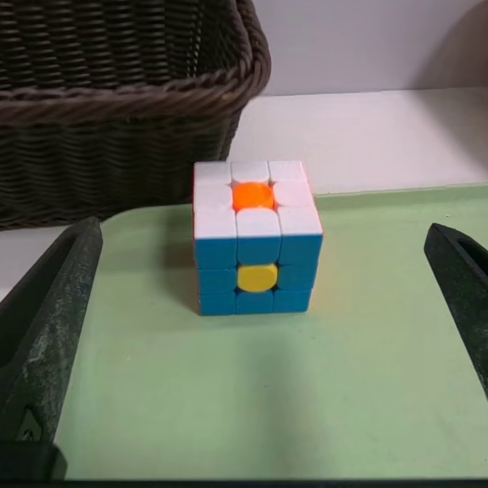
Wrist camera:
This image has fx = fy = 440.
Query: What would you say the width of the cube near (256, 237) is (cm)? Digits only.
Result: 5.5
